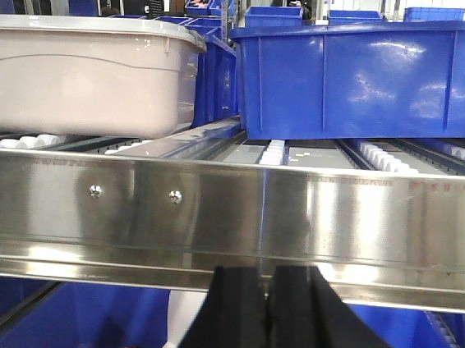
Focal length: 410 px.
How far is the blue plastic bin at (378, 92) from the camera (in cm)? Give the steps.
Real span ≈ 16.8 cm
Edges: (378, 23), (379, 136)
Apparent span = √((379 − 378)² + (136 − 23)²) = 113 px
Depth = focal length × real span ÷ apparent span = 410 × 16.8 ÷ 113 = 61.0 cm
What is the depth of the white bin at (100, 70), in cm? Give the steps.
Real span ≈ 15.3 cm
Edges: (98, 134), (103, 18)
Apparent span = √((103 − 98)² + (134 − 18)²) = 116 px
Depth = focal length × real span ÷ apparent span = 410 × 15.3 ÷ 116 = 54.1 cm
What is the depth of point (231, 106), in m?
1.018
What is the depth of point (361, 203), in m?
0.274
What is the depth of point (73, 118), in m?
0.554
